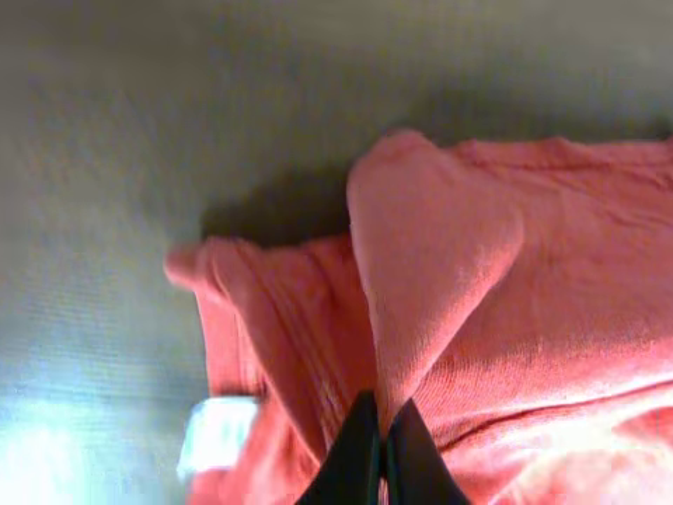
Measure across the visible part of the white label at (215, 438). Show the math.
Actual size ≈ 2.8 cm
Opposite edges: (186, 427), (242, 449)
Apparent size = sqrt((242 - 186)^2 + (449 - 427)^2) = 60 px
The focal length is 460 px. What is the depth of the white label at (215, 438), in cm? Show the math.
Distance from the camera = focal length * actual size / apparent size = 460 * 2.8 / 60 = 21.5 cm
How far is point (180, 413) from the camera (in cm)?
20.9
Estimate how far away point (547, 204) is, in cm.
20.6
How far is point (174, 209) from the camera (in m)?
0.19
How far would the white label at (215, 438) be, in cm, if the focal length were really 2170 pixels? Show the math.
Distance from the camera = focal length * actual size / apparent size = 2170 * 2.8 / 60 = 101.3 cm
